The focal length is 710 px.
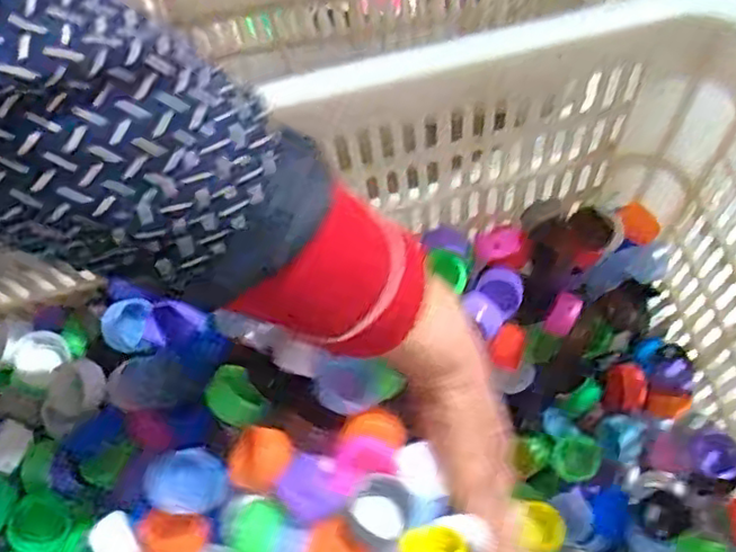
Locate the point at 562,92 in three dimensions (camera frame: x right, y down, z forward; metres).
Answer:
(0.110, -0.103, 0.395)

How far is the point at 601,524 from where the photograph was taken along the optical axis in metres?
0.486

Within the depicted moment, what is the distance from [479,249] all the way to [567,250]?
0.204 ft

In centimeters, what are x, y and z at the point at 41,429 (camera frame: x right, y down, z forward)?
(-19.7, 9.3, 44.0)

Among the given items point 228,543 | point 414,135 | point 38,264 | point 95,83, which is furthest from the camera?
point 38,264

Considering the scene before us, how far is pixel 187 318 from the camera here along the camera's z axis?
43.8cm

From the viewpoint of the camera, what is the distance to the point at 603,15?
35.4 centimetres

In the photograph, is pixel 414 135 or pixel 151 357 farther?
pixel 151 357

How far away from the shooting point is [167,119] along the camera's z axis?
0.243m

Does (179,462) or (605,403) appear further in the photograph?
(605,403)

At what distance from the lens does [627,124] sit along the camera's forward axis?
1.474ft

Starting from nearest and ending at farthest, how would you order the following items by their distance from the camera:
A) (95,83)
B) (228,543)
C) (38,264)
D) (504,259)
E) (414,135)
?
(95,83) < (228,543) < (414,135) < (38,264) < (504,259)

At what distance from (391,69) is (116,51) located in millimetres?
169

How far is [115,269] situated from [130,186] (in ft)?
0.129

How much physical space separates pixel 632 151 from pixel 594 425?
199 mm

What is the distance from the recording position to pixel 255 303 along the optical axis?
0.328 meters

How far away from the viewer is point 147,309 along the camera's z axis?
17.64 inches

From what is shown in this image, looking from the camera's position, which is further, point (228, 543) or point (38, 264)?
point (38, 264)

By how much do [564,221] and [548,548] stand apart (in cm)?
22.1

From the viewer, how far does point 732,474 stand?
46.7 cm

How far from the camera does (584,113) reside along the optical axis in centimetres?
42.3

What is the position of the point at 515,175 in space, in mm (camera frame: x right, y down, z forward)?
(97, -66, 462)

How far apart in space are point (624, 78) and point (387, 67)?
0.465ft
